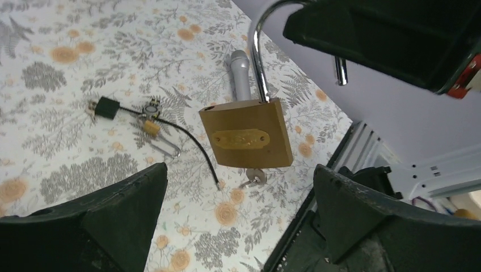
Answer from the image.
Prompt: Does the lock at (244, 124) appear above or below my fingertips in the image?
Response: above

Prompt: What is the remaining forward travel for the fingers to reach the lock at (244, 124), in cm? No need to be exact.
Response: 4 cm

